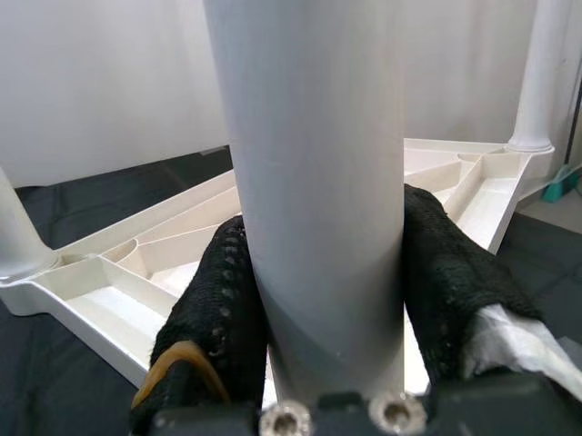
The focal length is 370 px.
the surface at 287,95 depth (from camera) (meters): 0.056
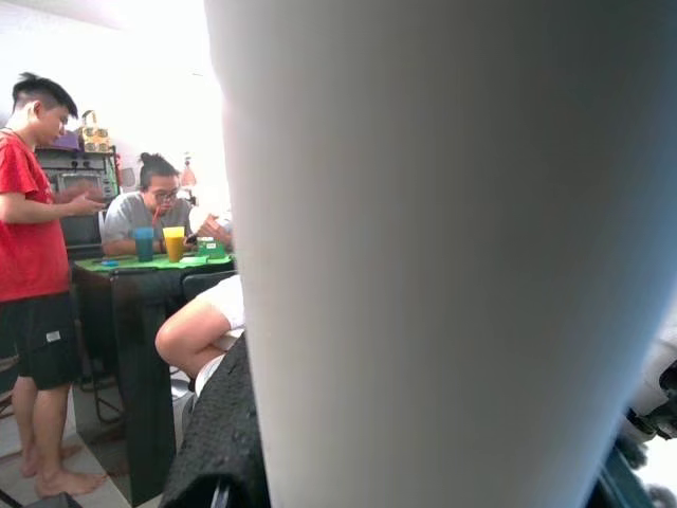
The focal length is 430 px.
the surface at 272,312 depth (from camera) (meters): 0.063
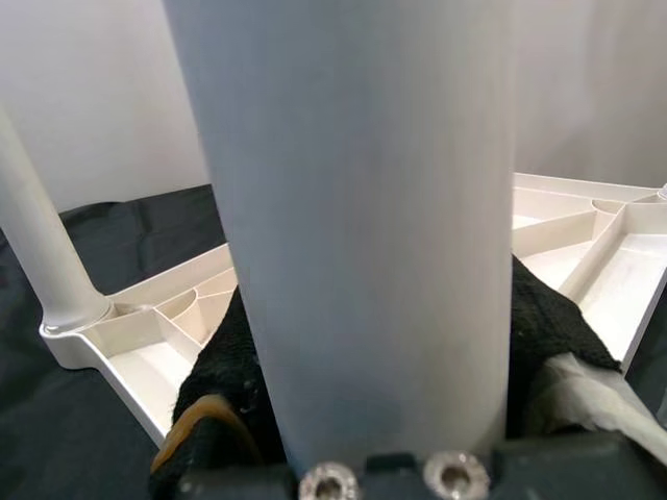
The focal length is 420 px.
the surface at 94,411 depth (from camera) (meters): 0.236
